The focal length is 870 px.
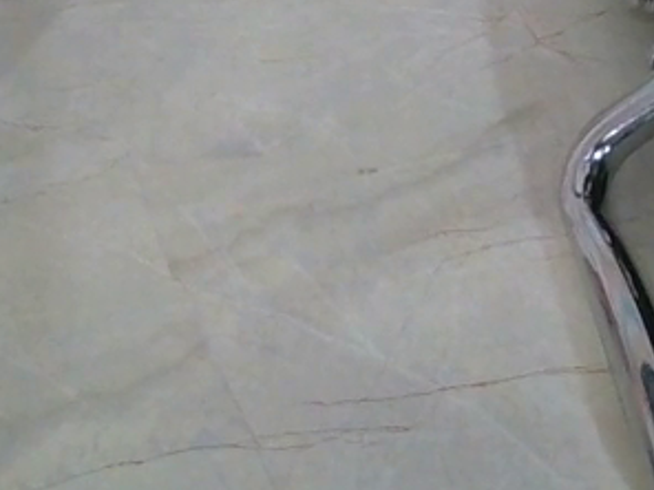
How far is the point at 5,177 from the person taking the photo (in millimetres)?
219

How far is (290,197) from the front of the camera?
0.663ft

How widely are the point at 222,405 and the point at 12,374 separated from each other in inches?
1.82

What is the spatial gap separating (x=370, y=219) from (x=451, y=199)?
0.019 meters

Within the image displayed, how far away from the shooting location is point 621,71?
21.0 centimetres

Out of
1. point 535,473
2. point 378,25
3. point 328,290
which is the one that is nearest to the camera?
point 535,473

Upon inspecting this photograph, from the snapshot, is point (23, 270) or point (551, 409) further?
point (23, 270)

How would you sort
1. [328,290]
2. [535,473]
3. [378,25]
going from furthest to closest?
[378,25], [328,290], [535,473]

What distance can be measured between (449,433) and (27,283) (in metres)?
0.100

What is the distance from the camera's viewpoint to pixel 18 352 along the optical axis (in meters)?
0.189

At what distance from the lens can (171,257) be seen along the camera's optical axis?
0.648 ft

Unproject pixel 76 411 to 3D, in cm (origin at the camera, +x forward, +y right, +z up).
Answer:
(17.9, -5.0, -3.3)

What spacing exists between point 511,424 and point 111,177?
112 millimetres

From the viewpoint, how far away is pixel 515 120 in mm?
206

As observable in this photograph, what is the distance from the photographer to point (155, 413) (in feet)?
0.578

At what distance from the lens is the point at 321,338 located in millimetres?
180

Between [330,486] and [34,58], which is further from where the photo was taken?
[34,58]

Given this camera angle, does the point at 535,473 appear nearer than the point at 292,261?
Yes

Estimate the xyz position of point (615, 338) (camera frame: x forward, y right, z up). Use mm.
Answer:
(167, 56, -18)

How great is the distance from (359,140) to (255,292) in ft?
0.154

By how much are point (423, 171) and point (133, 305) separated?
2.81 inches

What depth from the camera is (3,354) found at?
0.621 feet

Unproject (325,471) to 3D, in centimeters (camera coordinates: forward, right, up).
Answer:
(16.4, 0.0, -4.2)
